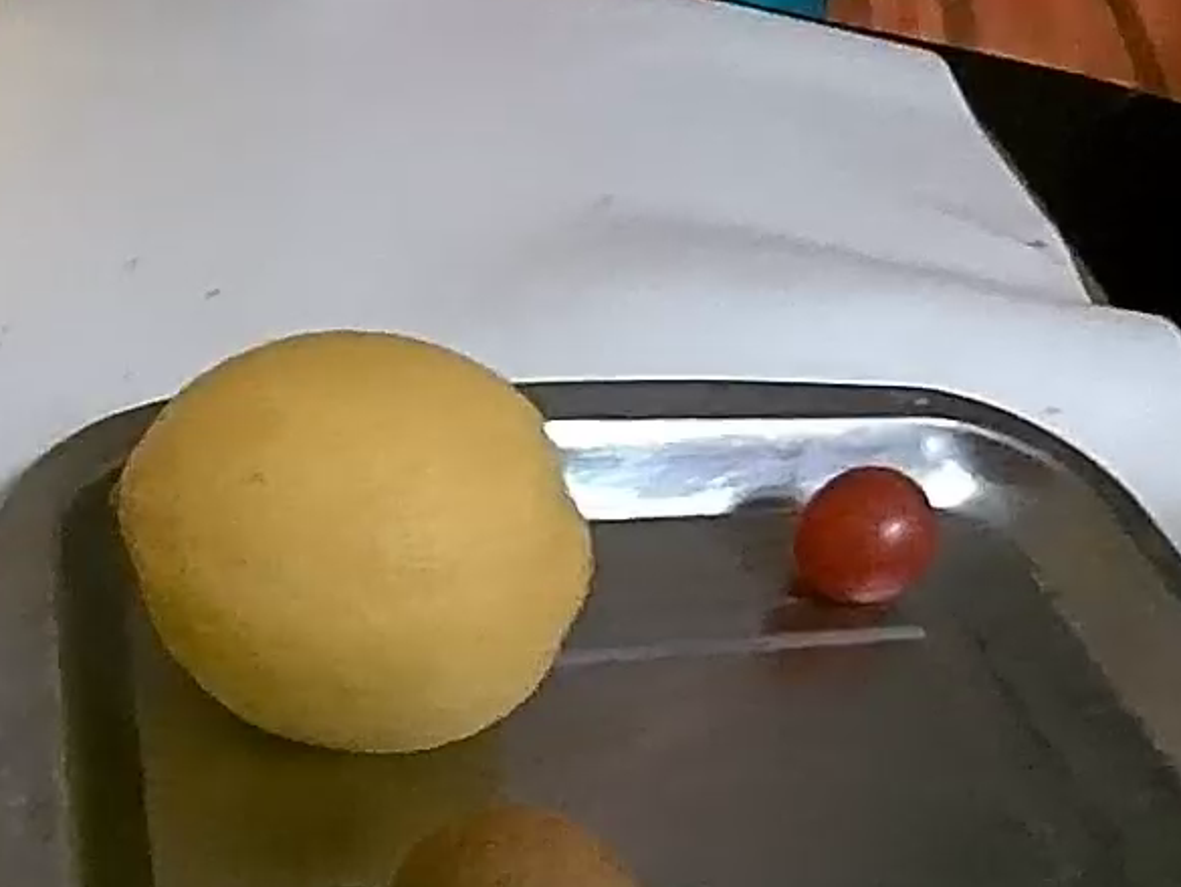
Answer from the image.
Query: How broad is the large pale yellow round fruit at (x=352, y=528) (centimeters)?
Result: about 5.8 centimeters
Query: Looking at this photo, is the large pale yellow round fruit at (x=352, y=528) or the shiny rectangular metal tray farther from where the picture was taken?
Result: the shiny rectangular metal tray
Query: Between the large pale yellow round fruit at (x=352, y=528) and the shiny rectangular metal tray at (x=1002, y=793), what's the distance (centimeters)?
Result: about 11.6 centimeters
